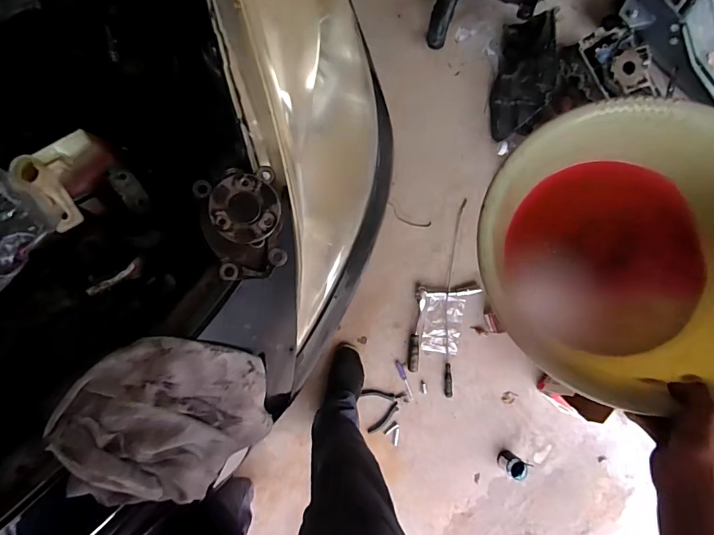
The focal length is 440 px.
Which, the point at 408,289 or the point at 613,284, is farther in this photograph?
the point at 408,289

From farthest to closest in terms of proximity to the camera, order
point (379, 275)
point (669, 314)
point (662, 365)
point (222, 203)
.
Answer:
point (379, 275)
point (669, 314)
point (662, 365)
point (222, 203)

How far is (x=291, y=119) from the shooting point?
0.439 m

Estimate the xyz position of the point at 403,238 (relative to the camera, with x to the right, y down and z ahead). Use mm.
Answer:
(135, -83, 1278)

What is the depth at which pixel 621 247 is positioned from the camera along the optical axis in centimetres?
61.7

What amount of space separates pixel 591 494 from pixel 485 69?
1.361 meters

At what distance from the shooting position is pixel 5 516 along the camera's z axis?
0.392 metres

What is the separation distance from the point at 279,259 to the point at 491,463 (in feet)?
3.872

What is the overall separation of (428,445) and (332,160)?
1033 millimetres

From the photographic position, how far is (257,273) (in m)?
0.414

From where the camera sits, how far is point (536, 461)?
53.27 inches

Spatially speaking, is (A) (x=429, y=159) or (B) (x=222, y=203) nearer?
(B) (x=222, y=203)

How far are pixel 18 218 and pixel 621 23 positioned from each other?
5.368 feet

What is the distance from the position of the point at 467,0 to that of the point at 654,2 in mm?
598

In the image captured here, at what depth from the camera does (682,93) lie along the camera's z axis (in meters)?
1.390

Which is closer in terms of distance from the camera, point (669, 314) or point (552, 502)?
point (669, 314)

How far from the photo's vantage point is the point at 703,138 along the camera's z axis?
0.543 meters

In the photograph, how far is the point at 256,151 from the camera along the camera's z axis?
435mm

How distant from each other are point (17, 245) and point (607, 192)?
26.62 inches

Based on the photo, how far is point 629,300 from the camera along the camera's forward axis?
2.029 feet

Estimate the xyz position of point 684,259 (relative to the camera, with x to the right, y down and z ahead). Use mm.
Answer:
(437, -10, 591)

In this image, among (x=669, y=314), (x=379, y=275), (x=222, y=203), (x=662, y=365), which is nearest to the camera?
(x=222, y=203)

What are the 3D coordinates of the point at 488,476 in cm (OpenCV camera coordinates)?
(39.3, 62.5, 132.5)
